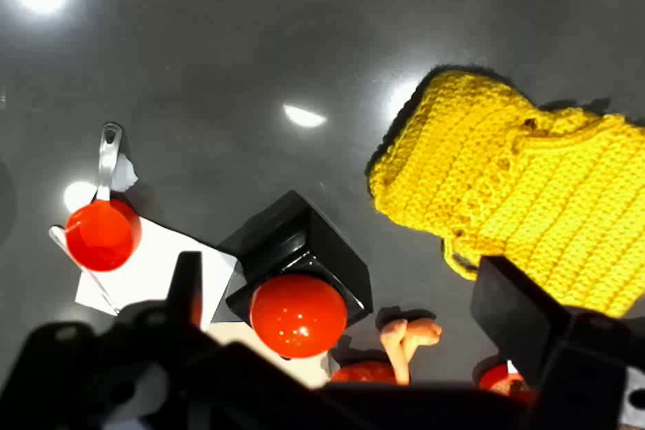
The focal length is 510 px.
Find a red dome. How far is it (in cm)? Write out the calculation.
Position in the image: (298, 316)
Opposite edges: (249, 318), (347, 313)
Size in the image = √((347 − 249)² + (318 − 313)²) = 98 px
Physical size ≈ 8.7 cm
Distance from the camera = focal length × physical size ÷ size in the image = 510 × 8.7 ÷ 98 = 45.3 cm
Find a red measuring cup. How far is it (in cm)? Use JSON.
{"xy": [102, 237], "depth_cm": 52.4}
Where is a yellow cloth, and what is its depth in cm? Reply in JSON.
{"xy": [538, 184], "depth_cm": 42.1}
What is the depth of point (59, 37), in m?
0.46
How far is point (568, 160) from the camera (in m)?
0.41
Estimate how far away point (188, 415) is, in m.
0.10
